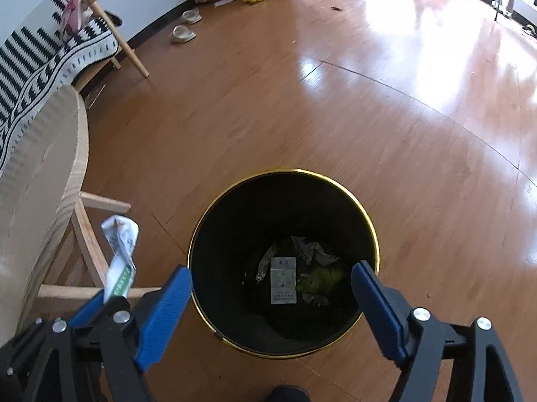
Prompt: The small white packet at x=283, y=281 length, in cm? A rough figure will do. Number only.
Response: 10

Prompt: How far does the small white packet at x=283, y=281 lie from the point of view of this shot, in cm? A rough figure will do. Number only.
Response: 47

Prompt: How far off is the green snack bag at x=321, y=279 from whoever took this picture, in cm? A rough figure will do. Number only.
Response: 45

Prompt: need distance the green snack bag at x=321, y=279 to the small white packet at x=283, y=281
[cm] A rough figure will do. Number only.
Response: 8

